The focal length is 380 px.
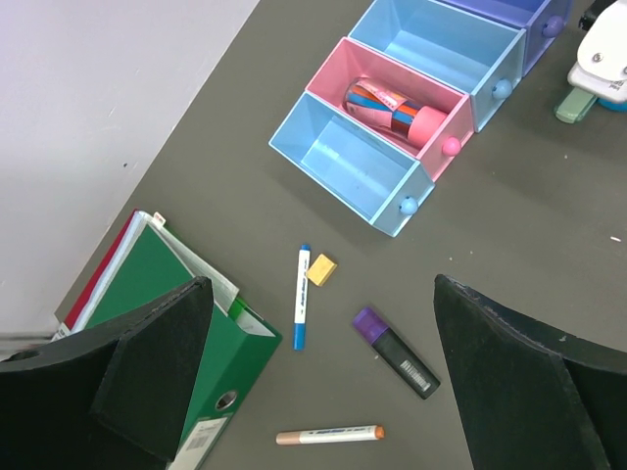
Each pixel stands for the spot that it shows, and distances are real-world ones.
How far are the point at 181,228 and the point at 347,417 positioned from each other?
350mm

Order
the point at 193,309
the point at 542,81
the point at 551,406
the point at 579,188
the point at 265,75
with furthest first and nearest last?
the point at 265,75
the point at 542,81
the point at 579,188
the point at 193,309
the point at 551,406

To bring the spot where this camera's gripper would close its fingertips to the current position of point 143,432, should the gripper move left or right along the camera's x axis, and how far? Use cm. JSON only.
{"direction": "left", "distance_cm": 4.5}

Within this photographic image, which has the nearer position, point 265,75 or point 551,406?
point 551,406

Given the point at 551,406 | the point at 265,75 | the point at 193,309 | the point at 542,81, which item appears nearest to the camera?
the point at 551,406

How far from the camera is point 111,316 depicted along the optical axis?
1.800ft

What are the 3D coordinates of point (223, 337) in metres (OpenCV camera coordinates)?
(-0.103, 0.110, 0.414)

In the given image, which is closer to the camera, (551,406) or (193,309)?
(551,406)

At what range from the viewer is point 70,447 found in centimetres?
6.9

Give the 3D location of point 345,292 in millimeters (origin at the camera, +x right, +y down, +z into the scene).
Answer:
(31, 65, 438)

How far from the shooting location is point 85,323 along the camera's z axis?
0.581 metres

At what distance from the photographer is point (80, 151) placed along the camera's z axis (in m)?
0.542

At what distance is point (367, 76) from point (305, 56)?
0.120 metres

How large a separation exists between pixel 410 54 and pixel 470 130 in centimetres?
13.5

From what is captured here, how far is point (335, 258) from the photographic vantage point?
453 millimetres

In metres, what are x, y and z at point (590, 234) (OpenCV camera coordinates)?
(0.252, -0.001, 0.351)

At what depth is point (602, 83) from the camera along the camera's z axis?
0.818 ft

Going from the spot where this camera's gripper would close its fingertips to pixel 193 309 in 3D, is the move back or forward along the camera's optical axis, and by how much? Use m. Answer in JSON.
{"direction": "back", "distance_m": 0.021}

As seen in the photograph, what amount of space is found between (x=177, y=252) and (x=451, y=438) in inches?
15.79

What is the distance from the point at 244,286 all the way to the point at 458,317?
1.327 feet

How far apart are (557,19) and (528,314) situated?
28.4 cm

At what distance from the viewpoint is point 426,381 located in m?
0.371

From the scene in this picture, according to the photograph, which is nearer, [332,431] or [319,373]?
[332,431]

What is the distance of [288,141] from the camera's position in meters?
0.461

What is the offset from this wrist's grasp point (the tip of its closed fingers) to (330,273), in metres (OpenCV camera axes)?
(0.013, 0.025, 0.298)

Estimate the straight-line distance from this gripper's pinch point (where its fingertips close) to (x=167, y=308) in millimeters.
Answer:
60

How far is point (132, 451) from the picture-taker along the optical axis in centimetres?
8.9
